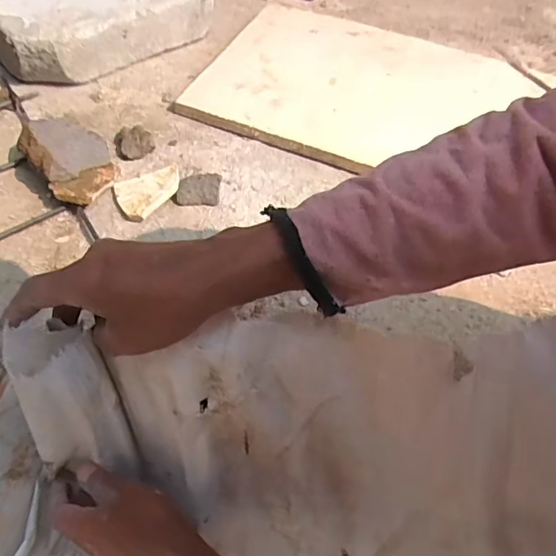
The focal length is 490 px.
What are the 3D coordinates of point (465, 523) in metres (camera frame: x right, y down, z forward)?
(0.134, 0.176, 0.370)

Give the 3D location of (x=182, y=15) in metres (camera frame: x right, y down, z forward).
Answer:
(-0.145, -0.399, 0.734)

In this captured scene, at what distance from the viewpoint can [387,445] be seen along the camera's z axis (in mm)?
342

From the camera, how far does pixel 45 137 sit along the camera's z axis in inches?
20.98

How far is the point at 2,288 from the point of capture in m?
0.468

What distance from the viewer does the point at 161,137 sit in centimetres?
63.3

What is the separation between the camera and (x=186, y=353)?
31.3cm

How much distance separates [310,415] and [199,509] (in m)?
0.147

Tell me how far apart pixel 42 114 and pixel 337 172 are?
0.397 meters

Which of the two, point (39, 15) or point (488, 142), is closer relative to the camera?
point (488, 142)

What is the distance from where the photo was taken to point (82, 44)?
63.0 cm

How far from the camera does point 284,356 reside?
0.321 metres

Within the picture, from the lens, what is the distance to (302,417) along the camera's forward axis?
1.114ft

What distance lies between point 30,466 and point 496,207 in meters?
0.428

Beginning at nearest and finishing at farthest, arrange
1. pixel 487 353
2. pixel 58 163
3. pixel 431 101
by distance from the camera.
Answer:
pixel 487 353, pixel 58 163, pixel 431 101

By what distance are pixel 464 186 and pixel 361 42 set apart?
62.7 cm

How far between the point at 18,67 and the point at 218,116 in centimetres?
27.4

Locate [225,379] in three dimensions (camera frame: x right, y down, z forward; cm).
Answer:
(-3.4, 6.5, 31.9)

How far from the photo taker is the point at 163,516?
14.91 inches

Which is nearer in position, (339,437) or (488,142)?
(488,142)

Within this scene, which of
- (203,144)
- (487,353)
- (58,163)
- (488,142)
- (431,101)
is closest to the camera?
(488,142)

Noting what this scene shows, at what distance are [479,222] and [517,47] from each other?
2.731 ft

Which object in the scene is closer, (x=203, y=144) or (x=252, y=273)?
(x=252, y=273)
